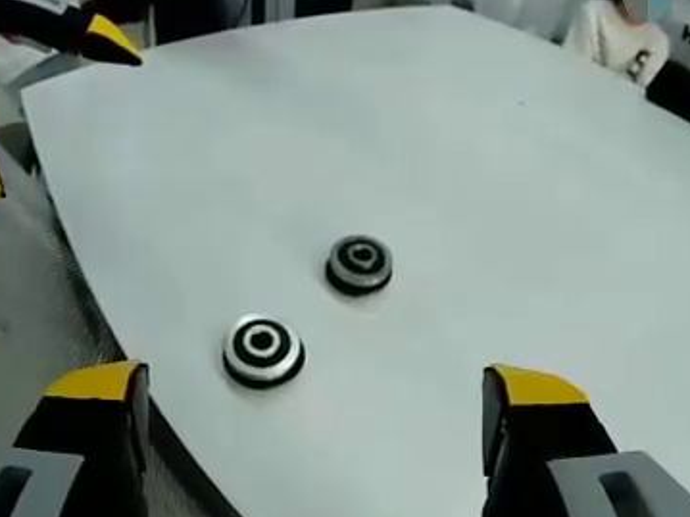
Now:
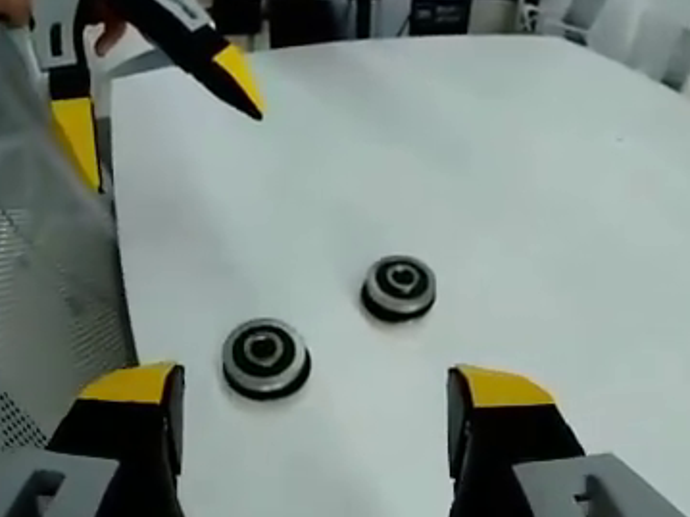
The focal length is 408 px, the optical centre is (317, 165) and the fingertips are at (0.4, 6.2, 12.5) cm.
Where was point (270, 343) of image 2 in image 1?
[266, 335]
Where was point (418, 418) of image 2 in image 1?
[408, 389]
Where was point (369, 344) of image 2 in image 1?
[343, 320]
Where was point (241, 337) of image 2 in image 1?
[239, 332]
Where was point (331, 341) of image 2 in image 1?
[310, 323]
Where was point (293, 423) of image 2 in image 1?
[298, 408]
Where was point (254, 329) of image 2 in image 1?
[250, 324]
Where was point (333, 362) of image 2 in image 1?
[317, 342]
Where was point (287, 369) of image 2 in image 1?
[285, 358]
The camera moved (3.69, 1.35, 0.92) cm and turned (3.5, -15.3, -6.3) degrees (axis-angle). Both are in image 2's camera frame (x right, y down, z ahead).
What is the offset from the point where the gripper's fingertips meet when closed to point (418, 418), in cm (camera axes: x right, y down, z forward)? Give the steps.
Same point in image 1: (408, 389)
Lens distortion: too large to triangulate
Depth ≈ 16.9 cm
Right of the camera ≈ 5.0 cm
Down from the camera ≈ 12.4 cm
Offset = (right, down, depth) - fingertips = (5.0, 12.4, 16.9) - (0.4, 6.2, 12.5) = (4.6, 6.2, 4.4) cm
Between the fingers? no
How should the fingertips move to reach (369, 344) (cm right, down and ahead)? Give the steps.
Same point in image 1: (343, 320)
Lens distortion: large, but it mostly cancels out here
Corrected for the turn = (343, 320) rotated by (-3.5, 15.3, 6.3) degrees = (439, 366)
Disparity in x = 439 - 369 = 70 px
Pixels from centre = 439 - 317 = 122 px
Depth = (focal length · move right - pixels from centre · move ahead) / disparity = (408 · 3.69 - 122 · 0.92) / 70 = (1505.52 - 112.24) / 70 = 1393.28 / 70 = 19.9 cm
Right of the camera ≈ 2.8 cm
Down from the camera ≈ 9.5 cm
Offset = (right, down, depth) - fingertips = (2.8, 9.5, 19.9) - (0.4, 6.2, 12.5) = (2.4, 3.3, 7.4) cm
Between the fingers? no
